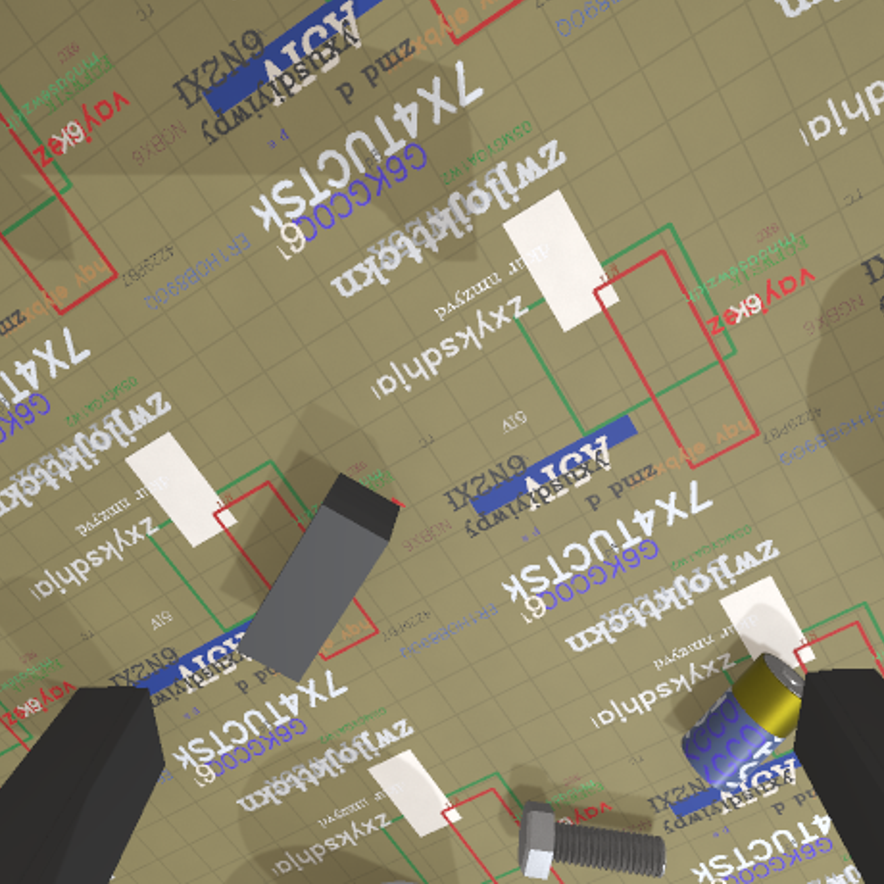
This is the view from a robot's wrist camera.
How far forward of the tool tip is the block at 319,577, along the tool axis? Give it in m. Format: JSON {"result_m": 0.13}
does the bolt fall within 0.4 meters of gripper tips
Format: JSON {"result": true}
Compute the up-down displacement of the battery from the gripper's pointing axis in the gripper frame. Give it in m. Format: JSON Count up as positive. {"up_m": -0.12}
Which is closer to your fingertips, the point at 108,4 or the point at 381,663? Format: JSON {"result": "point at 381,663"}
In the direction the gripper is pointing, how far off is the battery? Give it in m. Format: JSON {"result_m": 0.13}
